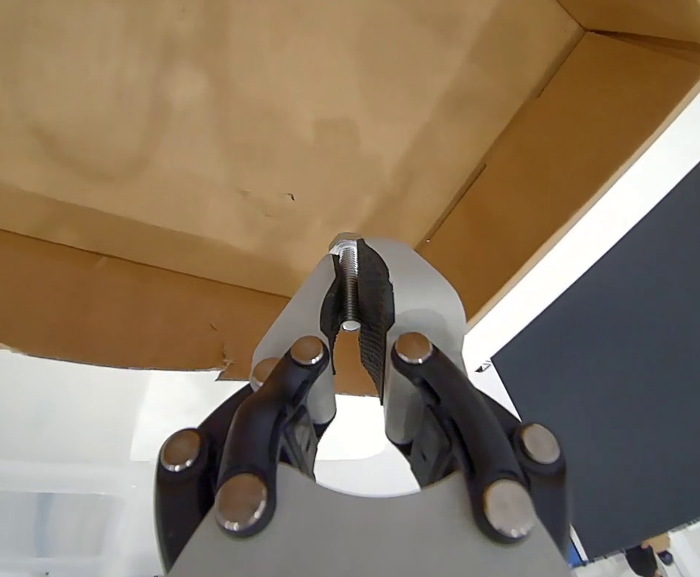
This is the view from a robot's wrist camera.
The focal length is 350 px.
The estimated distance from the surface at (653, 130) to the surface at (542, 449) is 11.8 centimetres.
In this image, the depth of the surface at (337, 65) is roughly 13.9 centimetres.
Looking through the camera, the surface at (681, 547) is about 380.7 centimetres away.
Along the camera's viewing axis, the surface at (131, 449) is 34.9 centimetres out.
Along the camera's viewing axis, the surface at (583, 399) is 76.9 centimetres out.
